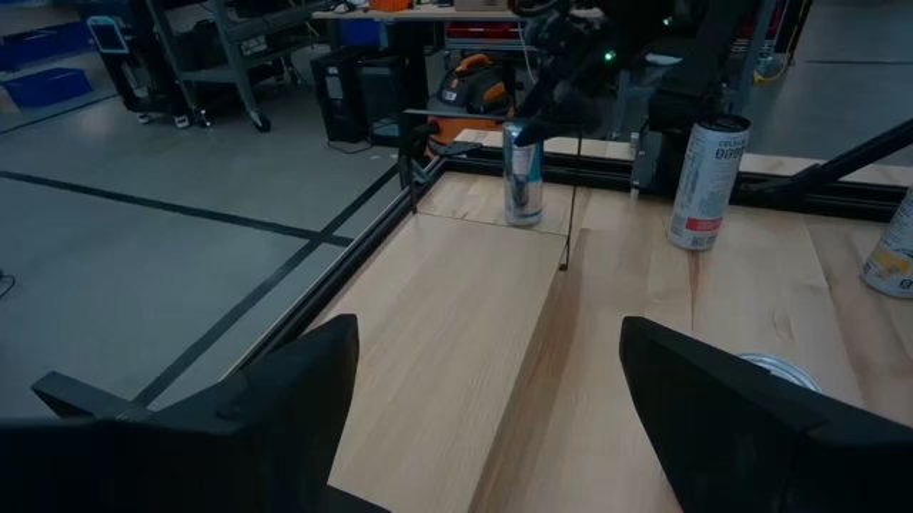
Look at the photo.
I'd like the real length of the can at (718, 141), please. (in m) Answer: Roughly 0.160 m.
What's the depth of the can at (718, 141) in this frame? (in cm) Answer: Estimated at 49.0 cm.
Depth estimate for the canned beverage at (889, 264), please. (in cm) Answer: Approximately 47.7 cm.
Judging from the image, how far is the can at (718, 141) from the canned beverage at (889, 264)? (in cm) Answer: Estimated: 21.7 cm.
